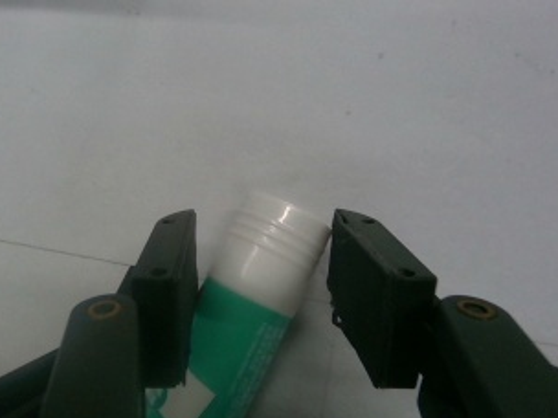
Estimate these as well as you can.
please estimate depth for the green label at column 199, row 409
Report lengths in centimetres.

7.9 cm

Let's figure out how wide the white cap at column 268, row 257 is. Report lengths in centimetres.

2.0 cm

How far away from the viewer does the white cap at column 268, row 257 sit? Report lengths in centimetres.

8.3 cm

